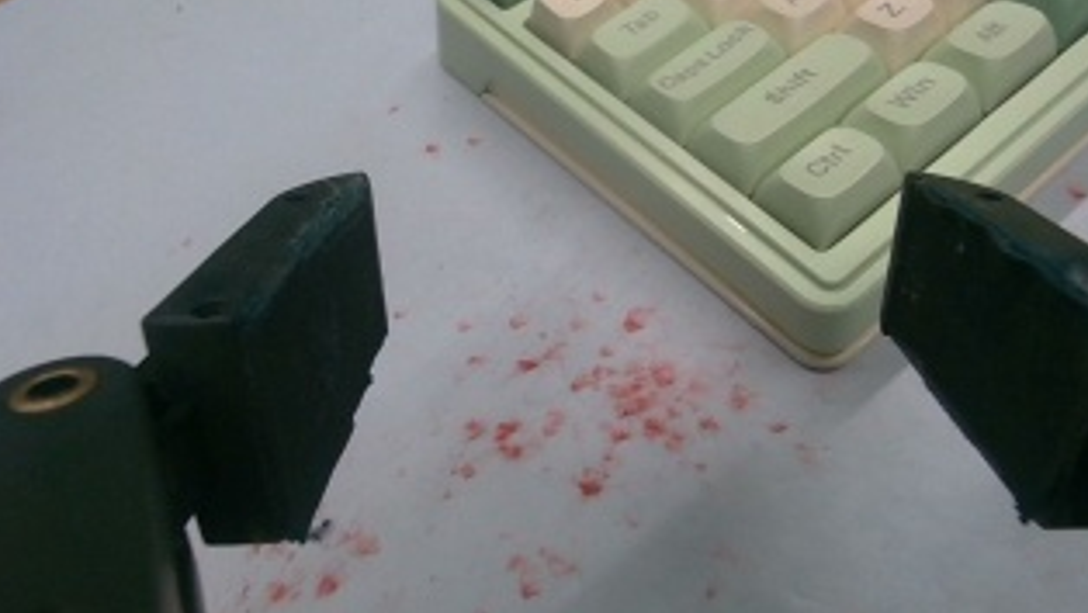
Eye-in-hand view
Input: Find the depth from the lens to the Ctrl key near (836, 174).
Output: Depth: 135 mm.
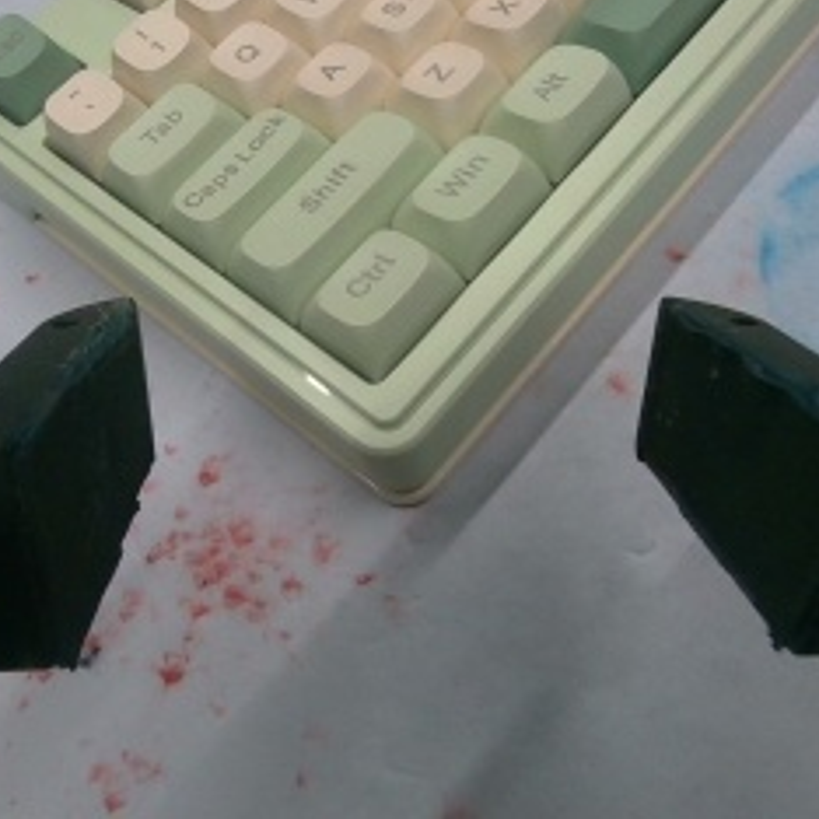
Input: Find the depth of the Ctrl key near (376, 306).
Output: Depth: 117 mm.
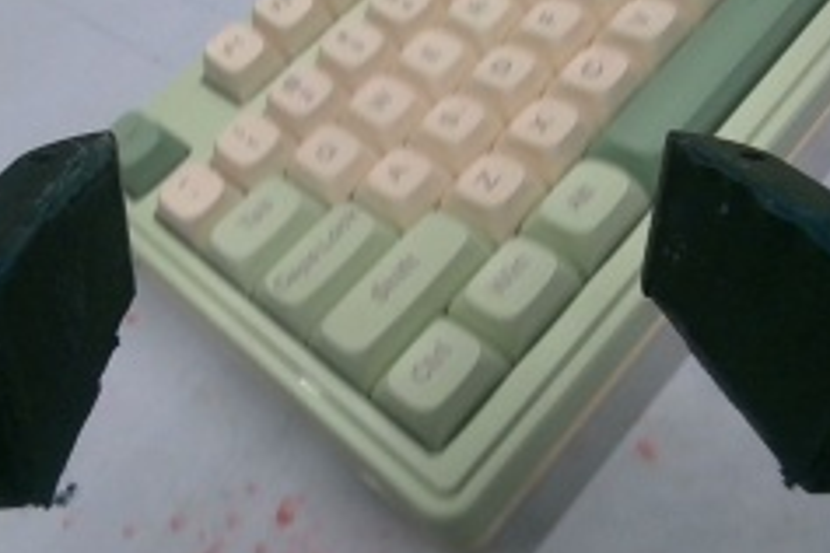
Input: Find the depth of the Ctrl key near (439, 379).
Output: Depth: 141 mm.
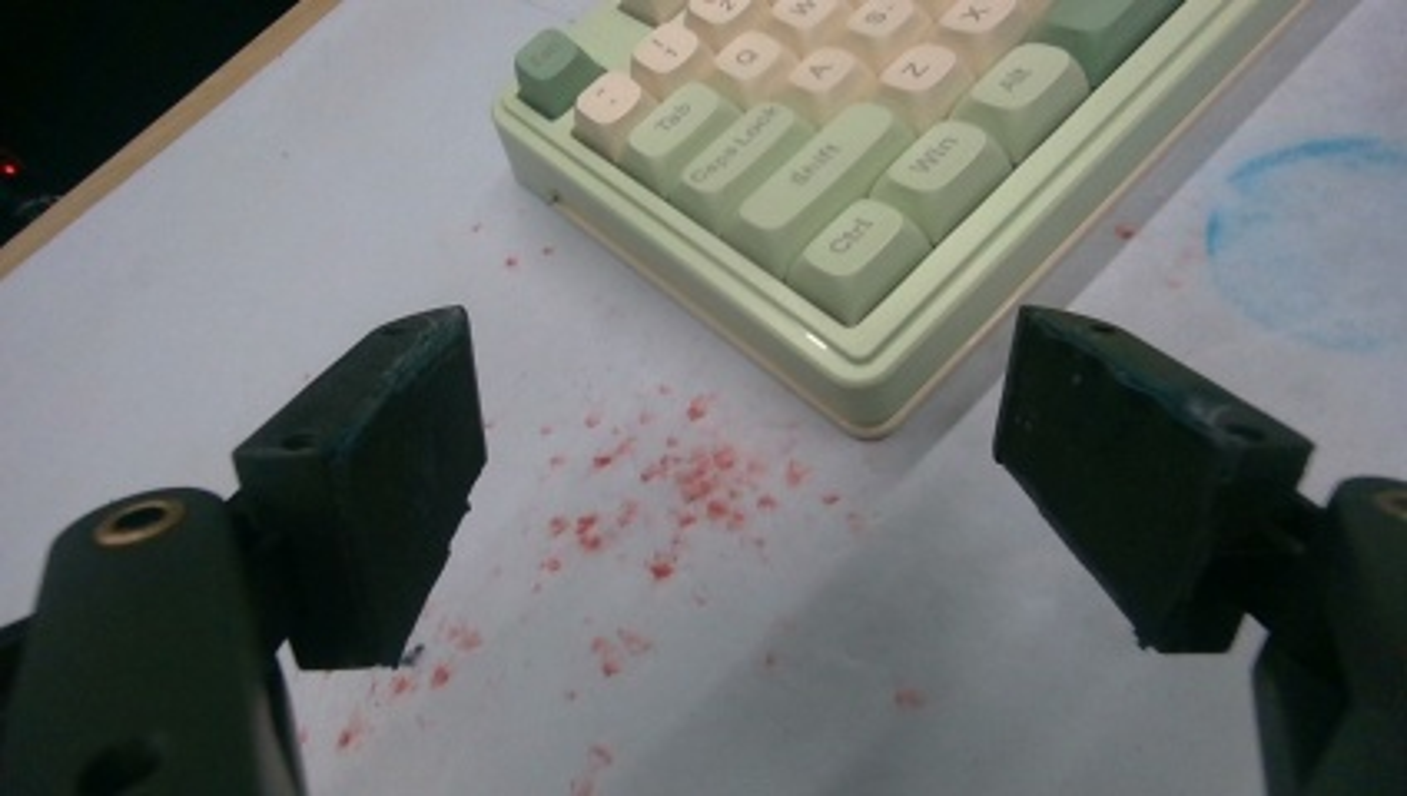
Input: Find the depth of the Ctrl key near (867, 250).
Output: Depth: 131 mm.
